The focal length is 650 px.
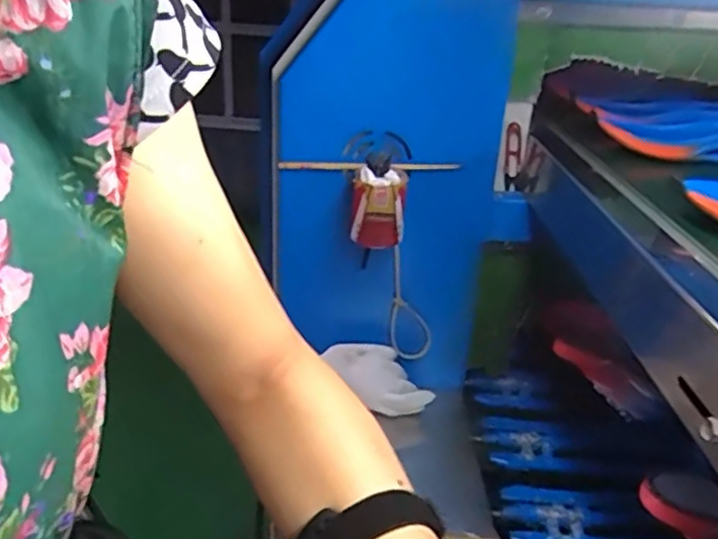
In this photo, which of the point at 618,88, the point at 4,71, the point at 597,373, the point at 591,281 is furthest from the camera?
the point at 597,373

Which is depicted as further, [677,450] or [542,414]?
[542,414]

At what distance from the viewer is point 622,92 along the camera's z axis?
2.866 ft

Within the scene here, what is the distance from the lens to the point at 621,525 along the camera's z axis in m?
0.809

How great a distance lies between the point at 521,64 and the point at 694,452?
578mm

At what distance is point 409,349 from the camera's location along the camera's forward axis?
94.2 cm

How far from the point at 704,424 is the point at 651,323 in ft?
0.328

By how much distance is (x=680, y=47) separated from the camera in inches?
31.41

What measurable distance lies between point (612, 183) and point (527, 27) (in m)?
0.248

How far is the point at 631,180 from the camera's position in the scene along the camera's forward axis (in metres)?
0.671

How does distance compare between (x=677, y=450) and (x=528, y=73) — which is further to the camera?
(x=677, y=450)

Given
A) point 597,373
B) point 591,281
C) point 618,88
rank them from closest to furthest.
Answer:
point 591,281, point 618,88, point 597,373

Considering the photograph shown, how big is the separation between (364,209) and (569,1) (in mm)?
341

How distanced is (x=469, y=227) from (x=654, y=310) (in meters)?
0.417

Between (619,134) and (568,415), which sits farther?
(568,415)

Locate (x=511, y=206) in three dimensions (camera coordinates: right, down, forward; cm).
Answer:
(20.3, -8.4, 86.7)

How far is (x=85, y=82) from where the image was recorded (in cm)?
21.6

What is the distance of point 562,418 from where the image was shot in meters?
1.012

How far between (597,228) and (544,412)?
505mm

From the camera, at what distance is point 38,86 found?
20.7 cm

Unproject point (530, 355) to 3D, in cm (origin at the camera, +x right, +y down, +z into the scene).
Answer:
(26.6, 13.3, 101.4)

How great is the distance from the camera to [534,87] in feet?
2.703

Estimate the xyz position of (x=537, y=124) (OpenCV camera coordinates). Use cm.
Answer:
(24.8, -20.2, 90.6)
